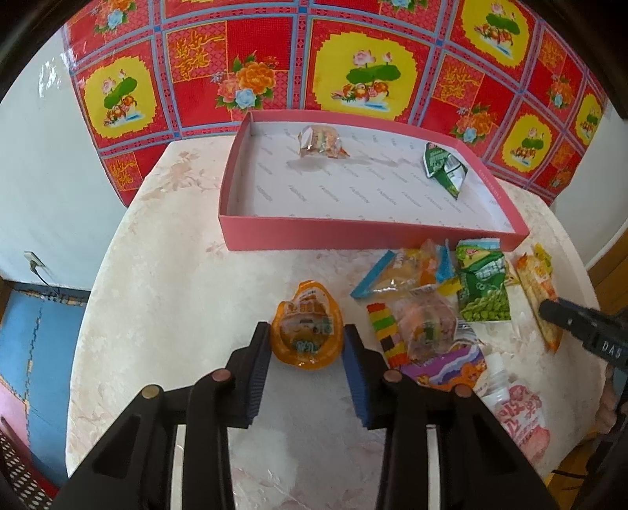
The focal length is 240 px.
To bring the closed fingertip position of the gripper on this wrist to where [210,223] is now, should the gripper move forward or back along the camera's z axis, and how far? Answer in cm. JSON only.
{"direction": "forward", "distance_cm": 3.6}

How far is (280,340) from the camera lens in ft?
0.37

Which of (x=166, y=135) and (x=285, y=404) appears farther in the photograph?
(x=166, y=135)

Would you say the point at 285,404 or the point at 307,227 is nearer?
the point at 285,404

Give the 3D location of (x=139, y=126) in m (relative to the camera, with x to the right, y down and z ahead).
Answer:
(-0.207, -0.178, 0.210)

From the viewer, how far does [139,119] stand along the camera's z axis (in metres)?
0.20

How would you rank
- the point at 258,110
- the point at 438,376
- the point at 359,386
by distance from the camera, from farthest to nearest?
the point at 258,110, the point at 438,376, the point at 359,386

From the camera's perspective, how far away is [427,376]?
10.4cm

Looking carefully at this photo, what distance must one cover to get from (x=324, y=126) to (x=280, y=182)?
0.286ft

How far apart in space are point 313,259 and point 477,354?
0.403 ft

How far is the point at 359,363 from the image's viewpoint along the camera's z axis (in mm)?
86

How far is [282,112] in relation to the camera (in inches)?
8.74

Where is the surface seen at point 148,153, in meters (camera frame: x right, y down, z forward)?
(-0.210, -0.153, 0.247)

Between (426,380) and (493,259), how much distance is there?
10.0 centimetres

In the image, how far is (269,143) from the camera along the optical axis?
0.754 feet

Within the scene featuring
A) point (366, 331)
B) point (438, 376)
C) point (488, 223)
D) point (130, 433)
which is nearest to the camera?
point (130, 433)

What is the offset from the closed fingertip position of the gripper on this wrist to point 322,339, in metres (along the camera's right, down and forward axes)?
(0.009, -0.001, -0.020)

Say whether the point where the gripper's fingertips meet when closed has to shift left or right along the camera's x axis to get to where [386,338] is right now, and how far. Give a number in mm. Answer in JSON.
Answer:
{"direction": "right", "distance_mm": 43}

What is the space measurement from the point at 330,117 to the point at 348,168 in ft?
0.26

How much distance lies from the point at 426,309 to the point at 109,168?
41.4cm

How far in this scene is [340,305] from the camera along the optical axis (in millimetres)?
140

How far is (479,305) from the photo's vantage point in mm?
124

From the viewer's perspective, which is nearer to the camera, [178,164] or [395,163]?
[178,164]

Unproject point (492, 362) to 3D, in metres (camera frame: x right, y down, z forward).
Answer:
(0.122, 0.062, 0.111)

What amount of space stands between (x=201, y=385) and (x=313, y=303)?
0.07m

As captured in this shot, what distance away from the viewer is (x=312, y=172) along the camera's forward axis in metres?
0.21

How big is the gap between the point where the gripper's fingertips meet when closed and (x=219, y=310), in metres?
0.05
